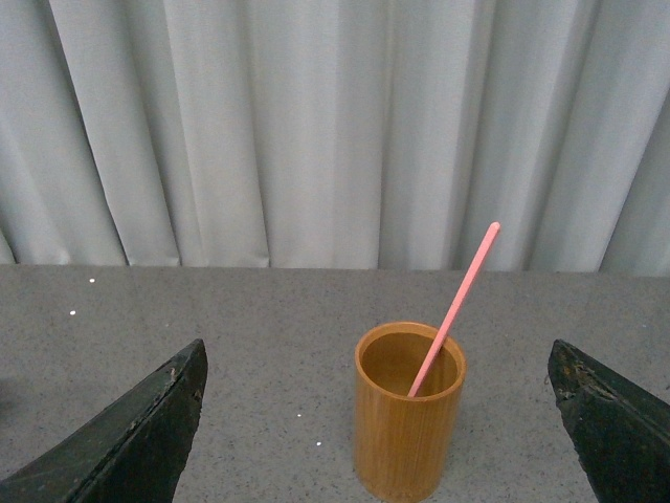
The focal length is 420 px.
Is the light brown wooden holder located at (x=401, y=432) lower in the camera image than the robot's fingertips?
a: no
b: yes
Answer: b
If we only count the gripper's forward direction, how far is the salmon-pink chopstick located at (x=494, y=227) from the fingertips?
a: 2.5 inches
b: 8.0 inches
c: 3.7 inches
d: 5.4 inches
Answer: b
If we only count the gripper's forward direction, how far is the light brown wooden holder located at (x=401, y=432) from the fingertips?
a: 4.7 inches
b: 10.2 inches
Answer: a
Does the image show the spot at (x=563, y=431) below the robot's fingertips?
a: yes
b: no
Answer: a
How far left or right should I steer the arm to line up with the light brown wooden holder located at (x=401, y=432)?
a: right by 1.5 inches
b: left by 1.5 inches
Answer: a
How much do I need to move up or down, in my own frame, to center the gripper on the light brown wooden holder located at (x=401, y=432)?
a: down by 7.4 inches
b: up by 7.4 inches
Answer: a
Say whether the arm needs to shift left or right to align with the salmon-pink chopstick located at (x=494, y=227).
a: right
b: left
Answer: a
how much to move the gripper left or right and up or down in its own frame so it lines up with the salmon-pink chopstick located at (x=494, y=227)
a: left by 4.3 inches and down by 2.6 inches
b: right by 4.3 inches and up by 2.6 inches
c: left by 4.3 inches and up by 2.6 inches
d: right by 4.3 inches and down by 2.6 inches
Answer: d
